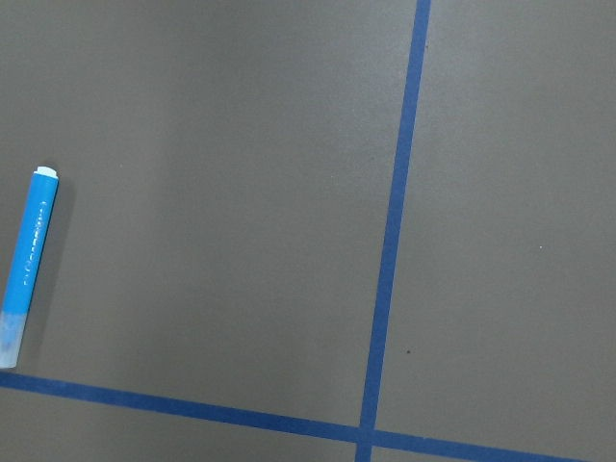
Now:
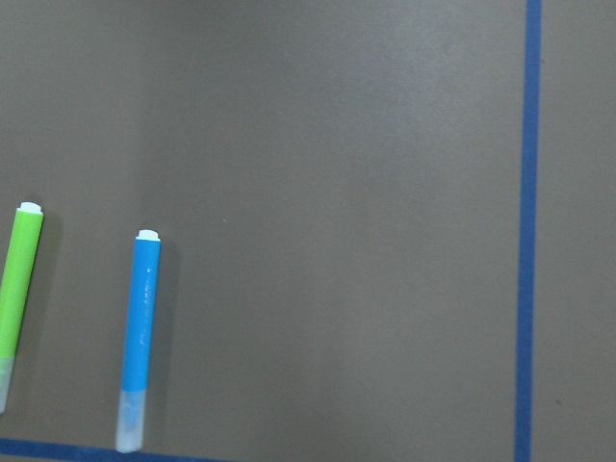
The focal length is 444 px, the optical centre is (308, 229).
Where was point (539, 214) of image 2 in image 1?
[406, 182]
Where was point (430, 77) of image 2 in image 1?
[321, 55]
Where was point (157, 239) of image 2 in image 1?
[55, 176]
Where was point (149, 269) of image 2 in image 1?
[43, 202]
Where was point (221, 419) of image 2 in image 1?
[95, 347]
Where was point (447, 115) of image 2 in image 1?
[332, 88]
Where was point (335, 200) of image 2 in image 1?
[224, 155]
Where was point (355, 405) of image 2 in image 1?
[222, 343]
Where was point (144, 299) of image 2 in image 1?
[34, 229]
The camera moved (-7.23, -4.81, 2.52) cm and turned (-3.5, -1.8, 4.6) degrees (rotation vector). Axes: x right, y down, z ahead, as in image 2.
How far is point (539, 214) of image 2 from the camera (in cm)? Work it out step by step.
In image 1: (406, 182)
Lens distortion: small
With the camera's turn undone = (406, 182) rotated by (3.5, 1.8, -4.6) degrees = (416, 146)
Shift in x = 416 − 539 = -123 px
Pixels from centre = 416 − 308 = 108 px
Depth = (focal length × move right − pixels from centre × move ahead) ÷ shift = (444 × (-7.23) − 108 × 2.52) ÷ (-123) = (-3210.12 − 272.16) ÷ (-123) = -3482.28 ÷ (-123) = 28.3 cm
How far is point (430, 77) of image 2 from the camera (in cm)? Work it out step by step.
In image 1: (321, 55)
Lens distortion: small
With the camera's turn undone = (321, 55) rotated by (3.5, 1.8, -4.6) degrees = (320, 22)
Shift in x = 320 − 430 = -110 px
Pixels from centre = 320 − 308 = 12 px
Depth = (focal length × move right − pixels from centre × move ahead) ÷ shift = (444 × (-7.23) − 12 × 2.52) ÷ (-110) = (-3210.12 − 30.24) ÷ (-110) = -3240.36 ÷ (-110) = 29.5 cm
